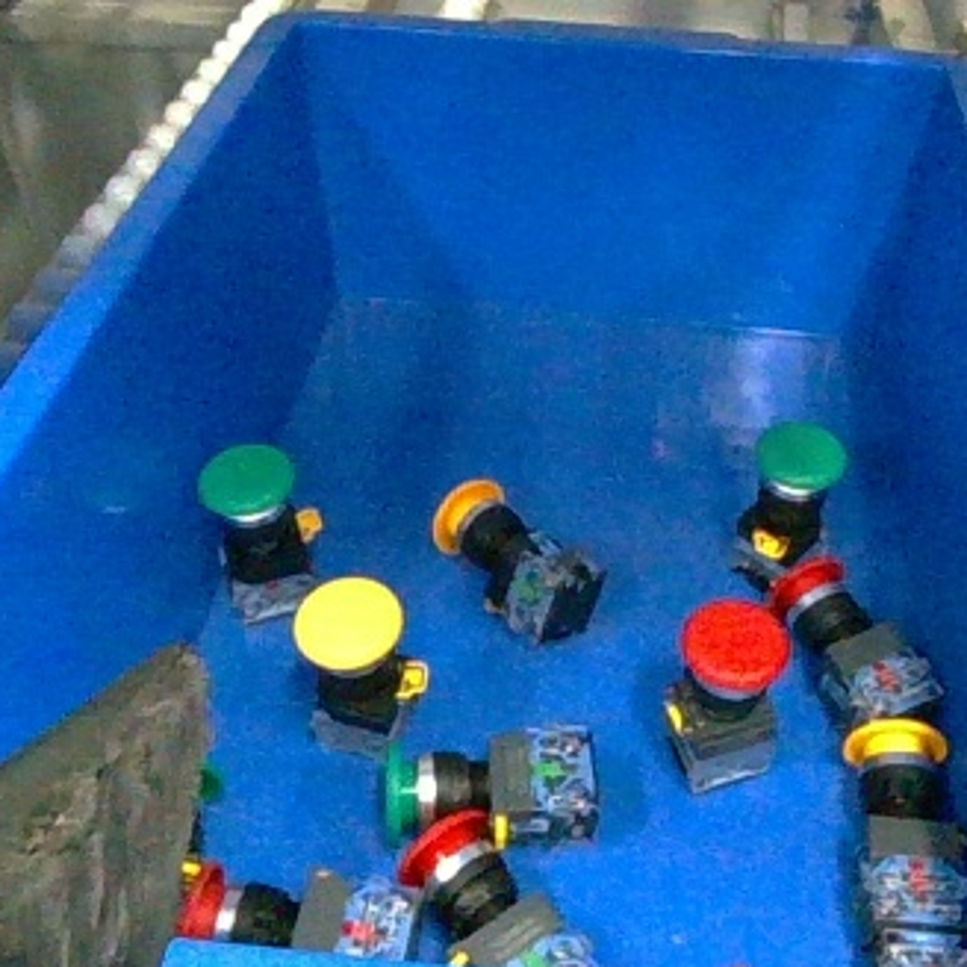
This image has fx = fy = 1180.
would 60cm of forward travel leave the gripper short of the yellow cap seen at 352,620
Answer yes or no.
no
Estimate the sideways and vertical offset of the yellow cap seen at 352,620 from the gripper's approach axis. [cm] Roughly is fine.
left 9cm, down 20cm
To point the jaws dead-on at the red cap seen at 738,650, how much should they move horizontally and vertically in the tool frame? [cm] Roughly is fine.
right 5cm, down 21cm
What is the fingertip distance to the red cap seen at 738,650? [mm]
335mm
